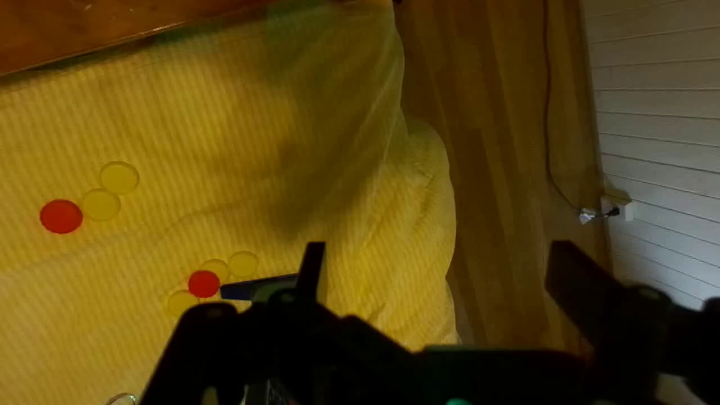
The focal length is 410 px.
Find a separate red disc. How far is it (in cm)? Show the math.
Location: (61, 216)
Opposite edges: (61, 199), (61, 234)
Span in the image = 234 - 199 = 35 px
Physical span ≈ 3.4 cm
Distance = focal length · physical span / span in the image = 410 · 3.4 / 35 = 39.8 cm
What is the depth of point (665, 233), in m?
1.431
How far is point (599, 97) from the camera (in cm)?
143.9
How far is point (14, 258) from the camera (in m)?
0.386
